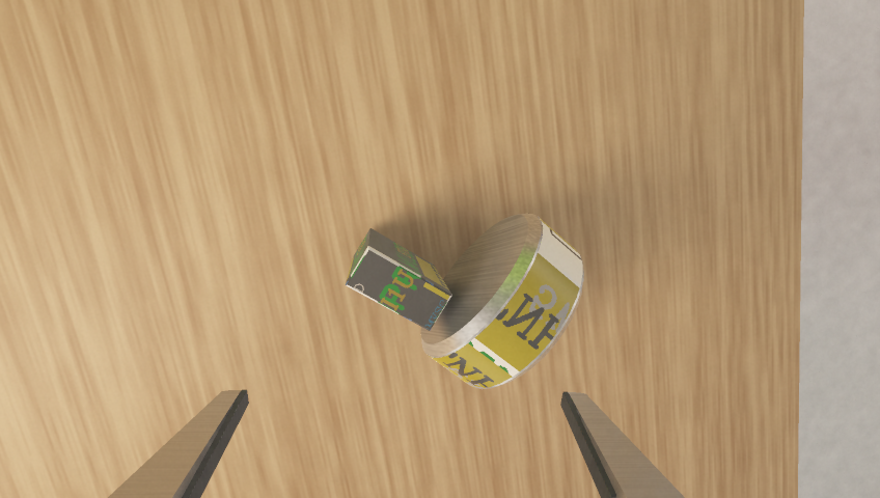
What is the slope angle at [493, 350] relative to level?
about 23 degrees
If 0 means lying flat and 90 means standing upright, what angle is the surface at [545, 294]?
about 21 degrees
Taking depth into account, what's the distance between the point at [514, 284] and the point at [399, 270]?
about 48 millimeters
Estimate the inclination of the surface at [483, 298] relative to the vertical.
about 0 degrees
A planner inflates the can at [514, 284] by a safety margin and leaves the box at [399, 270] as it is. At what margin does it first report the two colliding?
about 6 millimeters
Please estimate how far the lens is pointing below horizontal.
about 77 degrees
